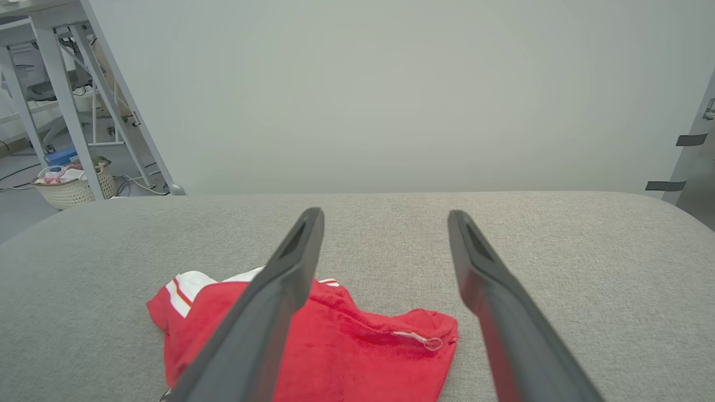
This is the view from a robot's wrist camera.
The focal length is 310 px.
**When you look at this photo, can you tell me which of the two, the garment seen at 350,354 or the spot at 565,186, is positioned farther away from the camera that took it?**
the spot at 565,186

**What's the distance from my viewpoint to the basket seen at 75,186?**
roughly 133.2 cm

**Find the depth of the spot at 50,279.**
roughly 40.0 cm

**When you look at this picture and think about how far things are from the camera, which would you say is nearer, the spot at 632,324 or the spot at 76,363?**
the spot at 632,324

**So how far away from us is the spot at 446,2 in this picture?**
roughly 47.8 cm

